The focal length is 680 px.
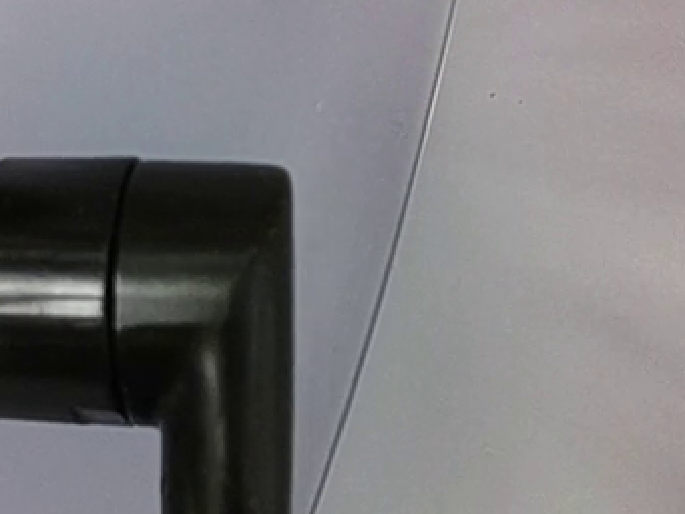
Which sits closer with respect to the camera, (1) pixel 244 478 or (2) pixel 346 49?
(1) pixel 244 478

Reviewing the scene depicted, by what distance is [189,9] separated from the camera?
570 millimetres

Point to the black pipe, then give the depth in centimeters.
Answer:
(35, 310), 5.5 centimeters

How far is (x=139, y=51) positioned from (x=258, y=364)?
1.866ft

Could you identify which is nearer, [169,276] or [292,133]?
[169,276]

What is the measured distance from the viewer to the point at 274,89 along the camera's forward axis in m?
0.608

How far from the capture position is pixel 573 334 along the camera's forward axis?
14.69 inches

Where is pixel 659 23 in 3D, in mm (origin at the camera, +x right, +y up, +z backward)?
(178, 126, -336)

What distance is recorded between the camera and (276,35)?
0.596 metres

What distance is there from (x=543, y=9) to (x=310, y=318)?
0.368 m

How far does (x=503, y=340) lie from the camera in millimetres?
436

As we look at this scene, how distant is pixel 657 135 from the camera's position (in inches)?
13.06

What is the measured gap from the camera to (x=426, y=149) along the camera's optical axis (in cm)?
59.3

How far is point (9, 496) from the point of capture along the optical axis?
63.2 centimetres

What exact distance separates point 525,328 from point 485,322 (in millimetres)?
47

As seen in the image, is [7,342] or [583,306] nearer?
[7,342]

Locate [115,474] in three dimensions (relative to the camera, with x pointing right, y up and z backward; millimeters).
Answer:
(-231, -228, -659)

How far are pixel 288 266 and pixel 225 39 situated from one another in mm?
566
